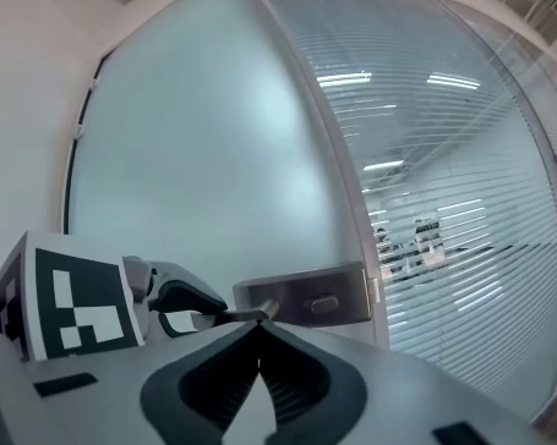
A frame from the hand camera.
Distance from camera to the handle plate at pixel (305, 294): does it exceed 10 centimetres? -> yep
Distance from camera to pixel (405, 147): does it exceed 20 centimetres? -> yep
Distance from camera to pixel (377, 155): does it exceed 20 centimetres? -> yep
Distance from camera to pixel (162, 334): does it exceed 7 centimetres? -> yep
